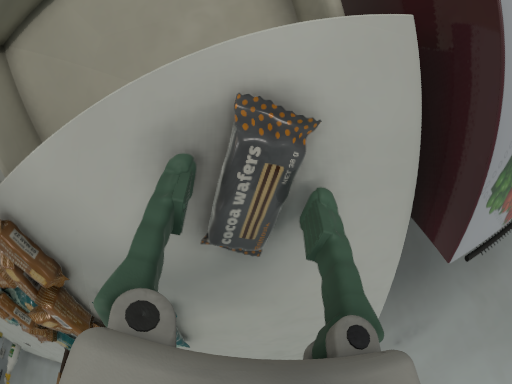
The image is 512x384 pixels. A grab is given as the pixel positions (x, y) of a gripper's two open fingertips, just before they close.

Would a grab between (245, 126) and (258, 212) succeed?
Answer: No

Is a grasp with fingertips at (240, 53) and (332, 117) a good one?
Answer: No

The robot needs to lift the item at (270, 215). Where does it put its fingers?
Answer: [[203, 161], [296, 185]]

